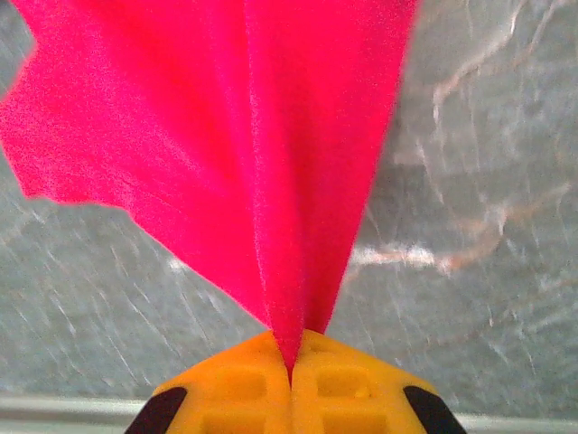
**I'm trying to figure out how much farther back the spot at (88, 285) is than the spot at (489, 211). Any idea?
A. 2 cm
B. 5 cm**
B.

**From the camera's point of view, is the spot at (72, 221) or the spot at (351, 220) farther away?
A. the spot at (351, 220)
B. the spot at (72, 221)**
B.

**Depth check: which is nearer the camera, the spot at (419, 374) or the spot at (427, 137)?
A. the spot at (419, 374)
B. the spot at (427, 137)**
B.

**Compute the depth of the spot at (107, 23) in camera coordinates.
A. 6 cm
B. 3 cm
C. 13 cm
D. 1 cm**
C.

